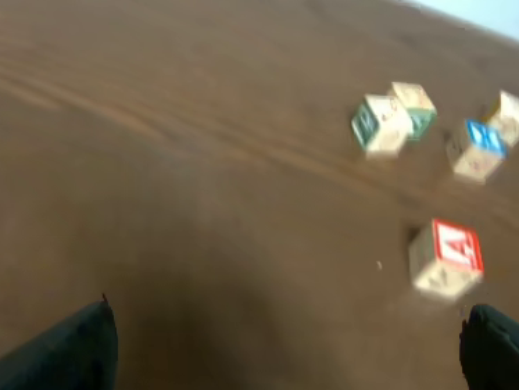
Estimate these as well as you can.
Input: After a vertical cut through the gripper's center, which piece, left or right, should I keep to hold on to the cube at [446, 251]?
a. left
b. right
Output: b
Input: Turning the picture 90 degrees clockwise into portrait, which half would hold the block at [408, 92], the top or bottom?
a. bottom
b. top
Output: a
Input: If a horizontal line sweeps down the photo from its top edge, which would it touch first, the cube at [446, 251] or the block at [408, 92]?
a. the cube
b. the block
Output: b
